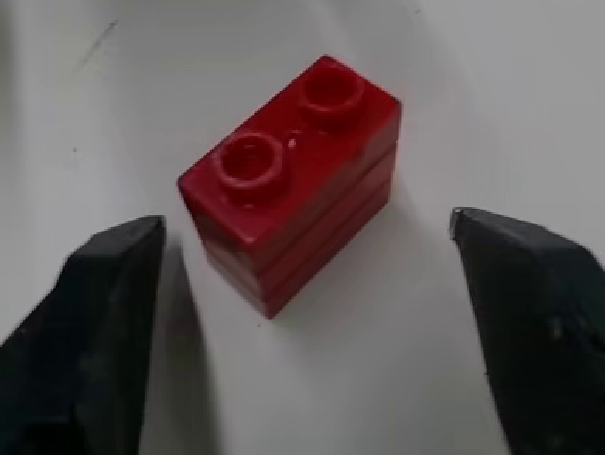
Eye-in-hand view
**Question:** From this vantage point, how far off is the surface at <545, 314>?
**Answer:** 7.5 centimetres

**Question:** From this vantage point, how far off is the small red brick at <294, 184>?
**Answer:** 8.8 centimetres

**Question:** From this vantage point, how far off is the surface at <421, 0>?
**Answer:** 14.2 centimetres

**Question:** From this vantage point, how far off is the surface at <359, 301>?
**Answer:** 10.8 centimetres

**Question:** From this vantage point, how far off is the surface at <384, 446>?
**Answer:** 9.7 centimetres

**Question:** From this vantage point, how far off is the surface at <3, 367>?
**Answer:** 6.5 centimetres

